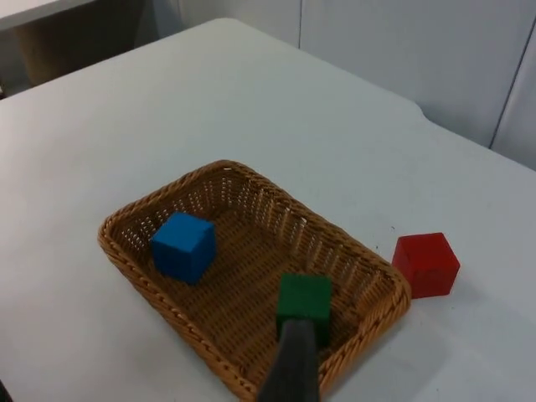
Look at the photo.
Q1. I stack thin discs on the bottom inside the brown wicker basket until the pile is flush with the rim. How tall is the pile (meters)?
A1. 0.06 meters

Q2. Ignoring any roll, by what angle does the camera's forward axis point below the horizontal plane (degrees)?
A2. 42°

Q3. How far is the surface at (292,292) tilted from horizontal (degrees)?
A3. 2°

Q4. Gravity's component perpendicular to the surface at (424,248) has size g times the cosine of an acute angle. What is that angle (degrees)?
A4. 2°

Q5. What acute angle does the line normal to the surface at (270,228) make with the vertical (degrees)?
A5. 69°

